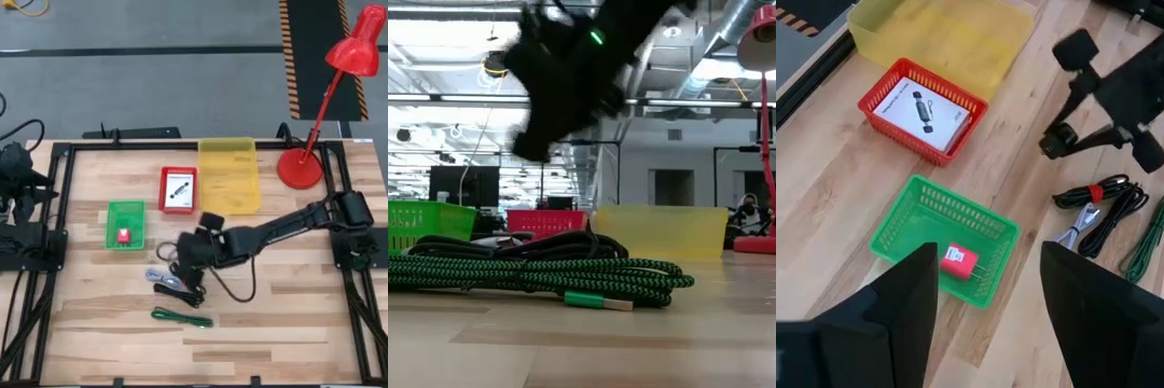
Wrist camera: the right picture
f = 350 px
Depth aside, aligning with the white printed card seen at (924,109) needs a move of 67 mm left and 3 mm up.
